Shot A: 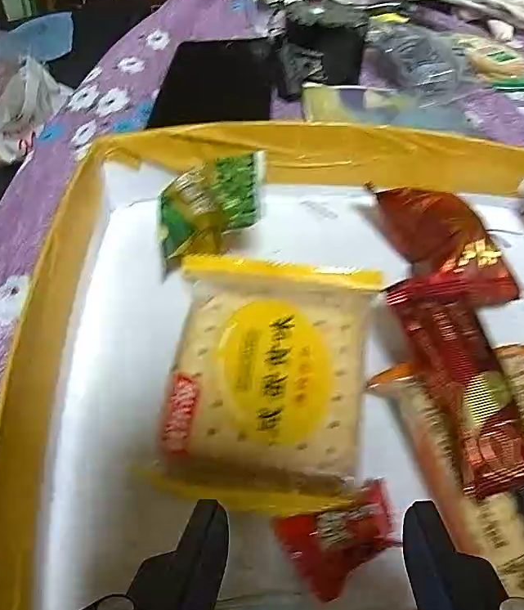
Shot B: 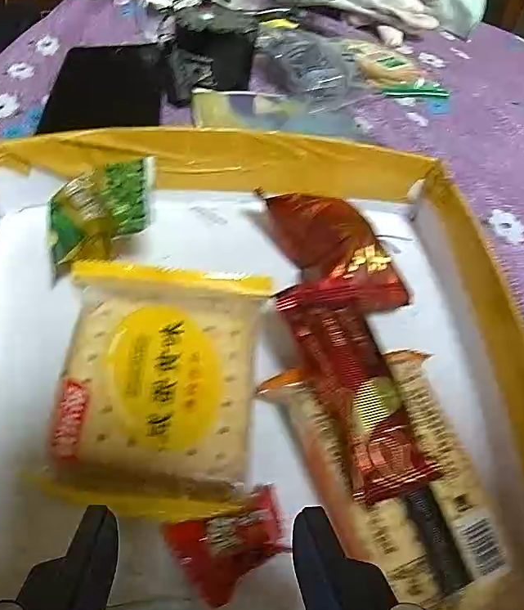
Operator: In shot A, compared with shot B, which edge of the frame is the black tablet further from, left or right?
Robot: Left
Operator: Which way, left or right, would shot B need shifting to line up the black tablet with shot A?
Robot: Right
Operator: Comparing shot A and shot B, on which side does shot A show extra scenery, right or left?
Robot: Left
